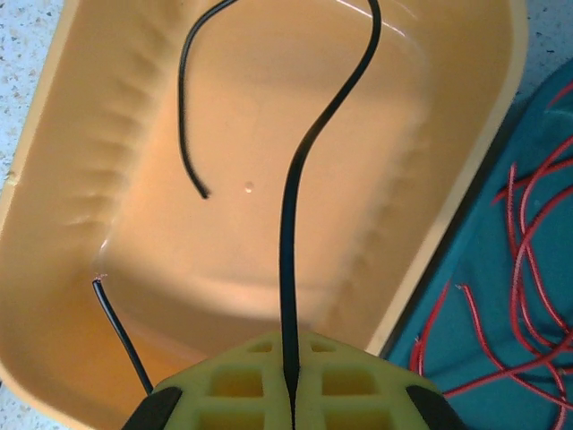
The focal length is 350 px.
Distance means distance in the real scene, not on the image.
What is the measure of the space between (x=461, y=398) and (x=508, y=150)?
151mm

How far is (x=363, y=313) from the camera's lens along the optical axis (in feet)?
0.515

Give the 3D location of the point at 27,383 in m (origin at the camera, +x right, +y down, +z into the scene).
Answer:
(-0.115, 0.073, 0.153)

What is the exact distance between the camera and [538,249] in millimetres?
188

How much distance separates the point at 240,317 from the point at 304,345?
133 mm

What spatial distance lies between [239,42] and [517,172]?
0.162 meters

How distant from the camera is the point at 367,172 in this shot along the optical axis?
18.9cm

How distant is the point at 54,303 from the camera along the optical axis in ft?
0.590

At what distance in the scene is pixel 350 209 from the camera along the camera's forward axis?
0.192 meters

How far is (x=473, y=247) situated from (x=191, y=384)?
0.173 m

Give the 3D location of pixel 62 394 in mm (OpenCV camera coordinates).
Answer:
(-102, 79, 156)

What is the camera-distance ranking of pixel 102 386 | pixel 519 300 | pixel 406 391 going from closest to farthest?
pixel 406 391 → pixel 102 386 → pixel 519 300

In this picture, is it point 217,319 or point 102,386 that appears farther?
point 217,319

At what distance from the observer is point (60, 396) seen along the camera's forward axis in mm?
155

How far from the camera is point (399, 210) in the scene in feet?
0.563

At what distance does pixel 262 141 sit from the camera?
0.192 meters

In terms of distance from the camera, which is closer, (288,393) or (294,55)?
(288,393)

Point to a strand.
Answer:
(291,269)
